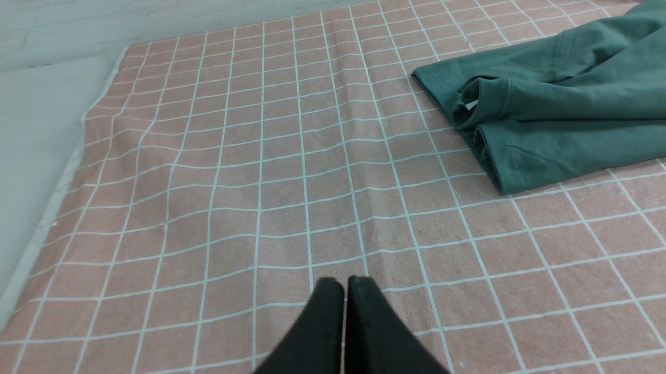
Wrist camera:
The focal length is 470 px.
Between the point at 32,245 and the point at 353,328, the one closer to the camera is the point at 353,328.
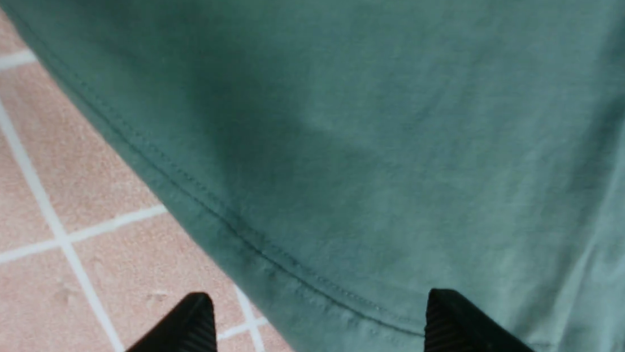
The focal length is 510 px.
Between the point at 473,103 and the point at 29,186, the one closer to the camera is the point at 29,186.
